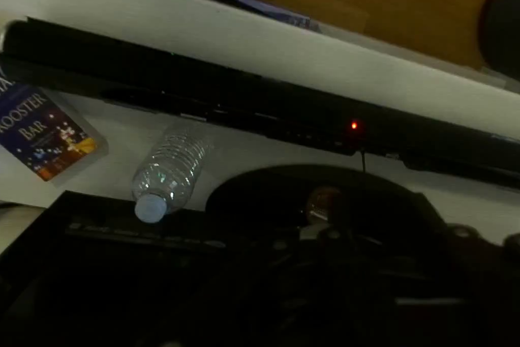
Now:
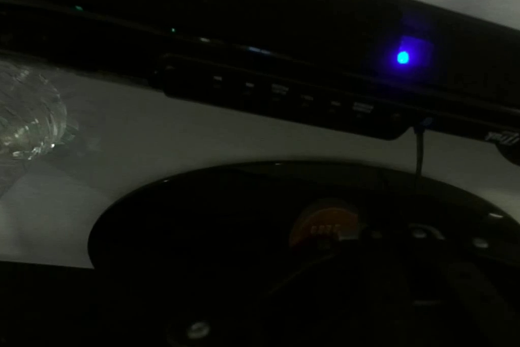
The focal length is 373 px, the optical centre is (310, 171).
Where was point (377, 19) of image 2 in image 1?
[344, 111]
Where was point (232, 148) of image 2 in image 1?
[281, 159]
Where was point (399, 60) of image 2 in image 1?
[352, 127]
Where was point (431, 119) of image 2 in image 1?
[363, 147]
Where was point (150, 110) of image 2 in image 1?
[246, 140]
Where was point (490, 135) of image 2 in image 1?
[387, 154]
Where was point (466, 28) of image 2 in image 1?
[380, 113]
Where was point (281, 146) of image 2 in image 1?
[304, 159]
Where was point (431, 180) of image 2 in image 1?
[378, 178]
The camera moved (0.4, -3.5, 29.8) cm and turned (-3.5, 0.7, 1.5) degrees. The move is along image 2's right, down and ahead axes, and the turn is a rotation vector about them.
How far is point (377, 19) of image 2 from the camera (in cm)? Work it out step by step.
Match in image 1: (344, 111)
Lens distortion: small
Without the rotation = (344, 111) rotated by (3.5, -0.7, -1.5) degrees = (338, 87)
Parallax in y = 87 − 19 = 68 px
Pixels from centre = 87 − 171 = -84 px
Depth = (focal length × move down − pixels from centre × move ahead) ÷ parallax = (373 × (-3.5) − (-84) × 29.8) ÷ 68 = (-1305.5 − (-2503.2)) ÷ 68 = 1197.7 ÷ 68 = 17.6 cm
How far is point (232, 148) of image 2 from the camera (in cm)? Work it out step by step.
Match in image 1: (281, 159)
Lens distortion: small
Without the rotation = (281, 159) rotated by (3.5, -0.7, -1.5) degrees = (276, 137)
Parallax in x = 276 − 232 = 44 px
Pixels from centre = 276 − 310 = -34 px
Depth = (focal length × move right − pixels from centre × move ahead) ÷ parallax = (373 × 0.4 − (-34) × 29.8) ÷ 44 = (149.2 − (-1013.2)) ÷ 44 = 1162.4 ÷ 44 = 26.4 cm
